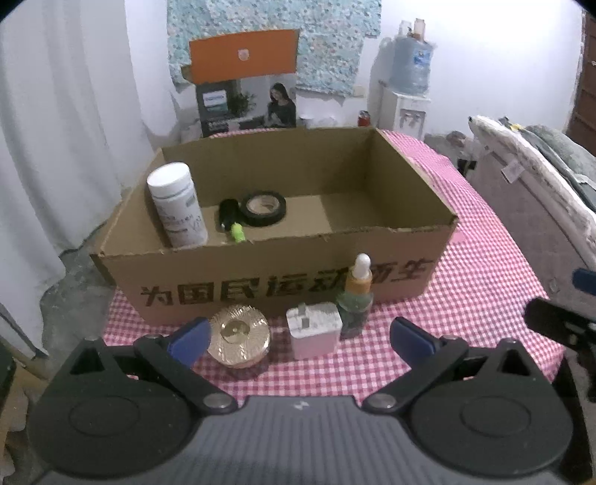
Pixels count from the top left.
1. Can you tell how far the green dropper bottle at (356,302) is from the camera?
22.5 centimetres
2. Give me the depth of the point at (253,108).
110.1 centimetres
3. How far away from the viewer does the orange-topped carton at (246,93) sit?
104.4 centimetres
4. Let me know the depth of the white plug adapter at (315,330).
21.8 centimetres
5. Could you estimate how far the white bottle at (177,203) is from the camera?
28.8 centimetres
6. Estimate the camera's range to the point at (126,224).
23.5 centimetres
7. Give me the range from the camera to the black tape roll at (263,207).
40.0 centimetres
